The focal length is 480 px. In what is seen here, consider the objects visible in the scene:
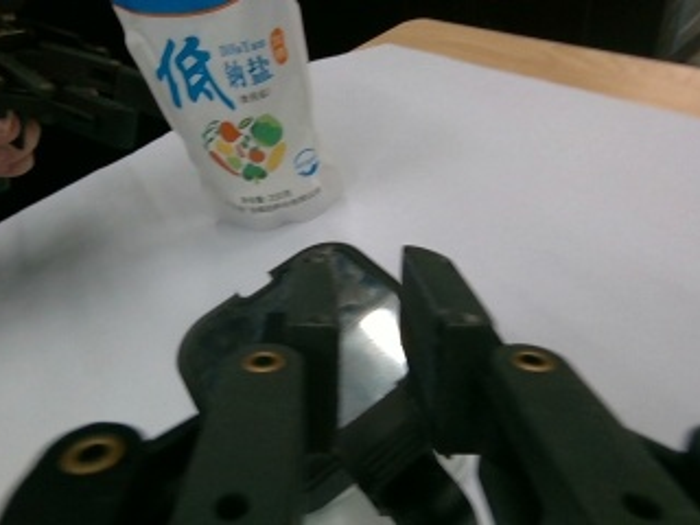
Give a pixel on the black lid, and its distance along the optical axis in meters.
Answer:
(230, 318), 0.162 meters

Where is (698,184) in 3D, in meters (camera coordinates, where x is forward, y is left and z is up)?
(0.266, -0.191, 0.043)

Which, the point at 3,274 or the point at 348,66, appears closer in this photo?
the point at 3,274

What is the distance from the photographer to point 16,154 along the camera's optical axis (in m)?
0.302

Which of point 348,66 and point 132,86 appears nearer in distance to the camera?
point 132,86

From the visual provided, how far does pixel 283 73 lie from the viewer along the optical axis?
0.257 meters

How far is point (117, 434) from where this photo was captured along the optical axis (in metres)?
0.059

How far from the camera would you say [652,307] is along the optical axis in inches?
8.69

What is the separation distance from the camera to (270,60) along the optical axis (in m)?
0.250

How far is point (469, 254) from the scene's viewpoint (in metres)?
0.270

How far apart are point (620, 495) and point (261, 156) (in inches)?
10.37

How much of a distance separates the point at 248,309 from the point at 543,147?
24.7 cm

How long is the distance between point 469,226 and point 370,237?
0.196 feet

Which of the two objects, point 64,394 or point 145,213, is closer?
point 64,394

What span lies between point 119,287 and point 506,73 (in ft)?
1.153

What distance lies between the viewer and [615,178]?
28.5 centimetres

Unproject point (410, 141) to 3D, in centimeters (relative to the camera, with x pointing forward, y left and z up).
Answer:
(36.6, -4.6, 9.3)

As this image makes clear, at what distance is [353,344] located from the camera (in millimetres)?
136
